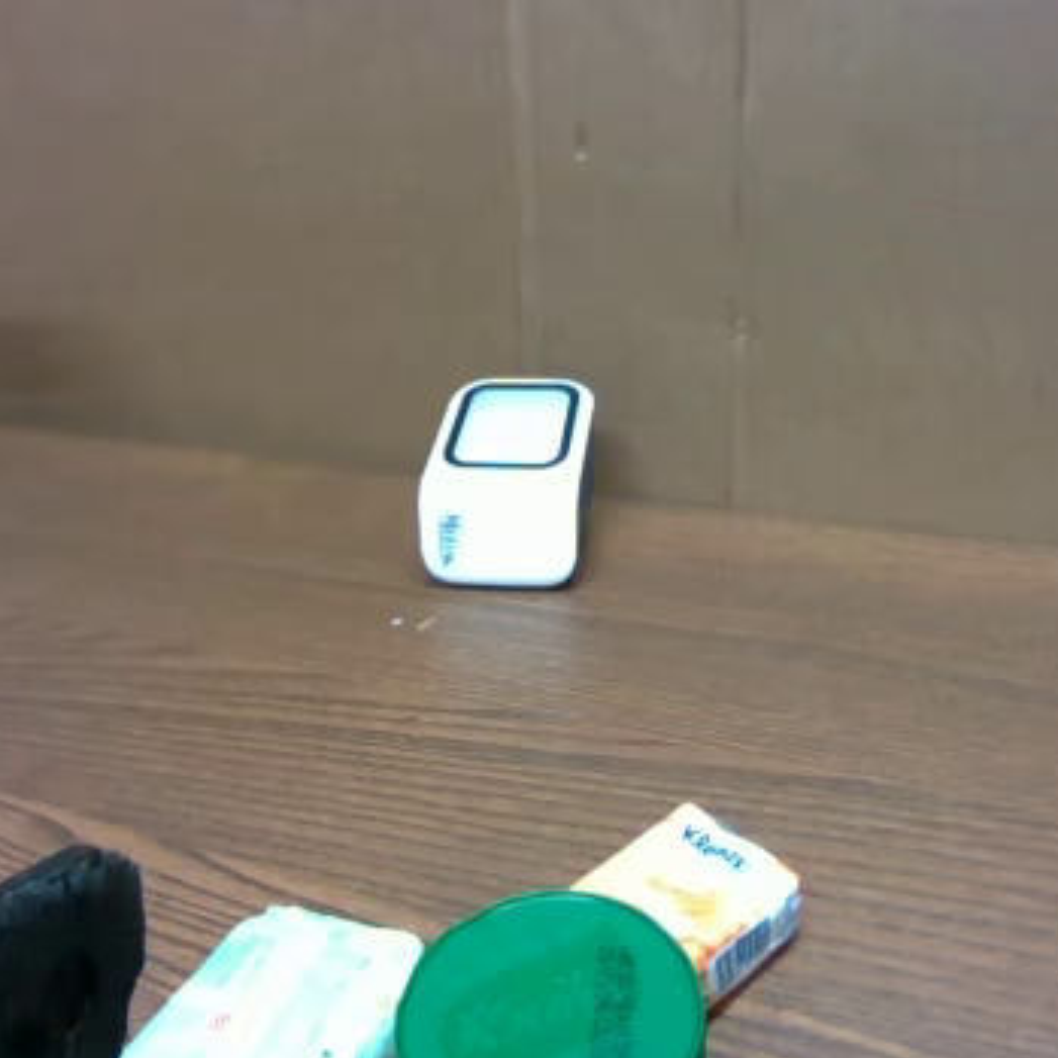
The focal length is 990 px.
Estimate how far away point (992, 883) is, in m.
0.35
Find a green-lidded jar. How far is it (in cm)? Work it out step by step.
Location: (553, 1004)
Edges: (407, 991), (698, 991)
Span in the image = 698 − 407 = 291 px
Actual span ≈ 6.2 cm
Distance from the camera = focal length × actual span ÷ span in the image = 990 × 6.2 ÷ 291 = 21.1 cm
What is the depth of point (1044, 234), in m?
0.52
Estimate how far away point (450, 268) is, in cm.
66.2
